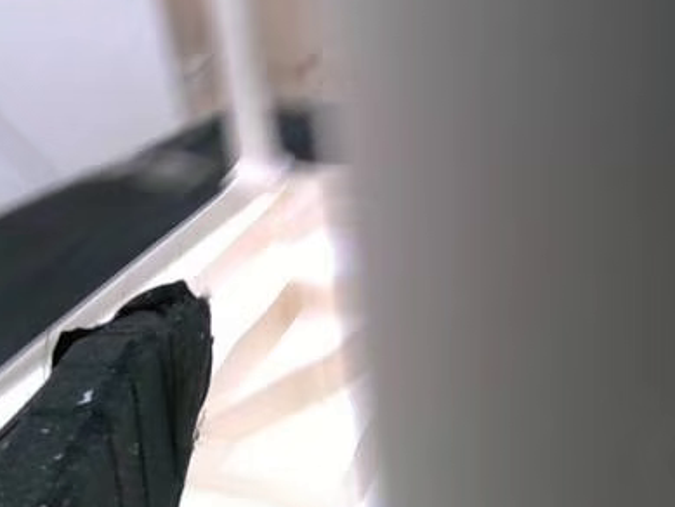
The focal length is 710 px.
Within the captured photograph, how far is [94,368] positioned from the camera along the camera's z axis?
0.267ft

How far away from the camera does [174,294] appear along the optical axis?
0.110 meters

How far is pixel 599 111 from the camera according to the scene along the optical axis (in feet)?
0.218

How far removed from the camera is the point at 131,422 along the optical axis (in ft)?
0.254

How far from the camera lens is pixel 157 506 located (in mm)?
82

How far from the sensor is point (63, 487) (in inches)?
2.54
